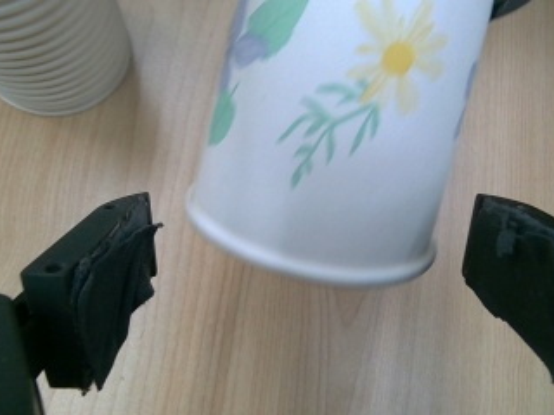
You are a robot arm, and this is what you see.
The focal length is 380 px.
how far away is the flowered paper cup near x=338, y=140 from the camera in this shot 2.9 inches
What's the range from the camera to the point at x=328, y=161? 3.0 inches
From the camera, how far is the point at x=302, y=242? 3.1 inches
